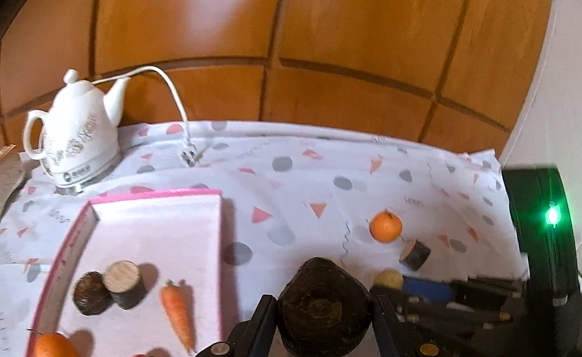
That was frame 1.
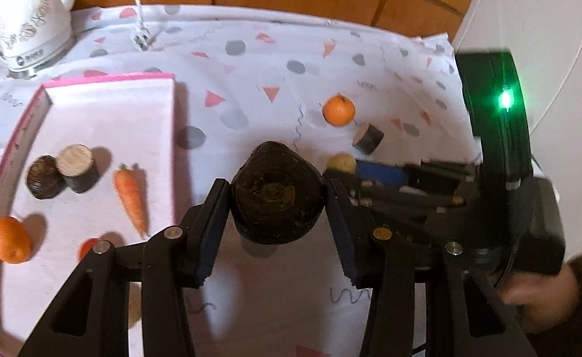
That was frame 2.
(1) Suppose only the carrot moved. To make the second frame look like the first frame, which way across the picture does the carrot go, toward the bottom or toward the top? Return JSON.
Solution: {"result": "toward the bottom"}
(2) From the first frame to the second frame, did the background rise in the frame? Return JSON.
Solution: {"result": "yes"}
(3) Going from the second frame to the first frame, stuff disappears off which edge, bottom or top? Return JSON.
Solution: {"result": "bottom"}
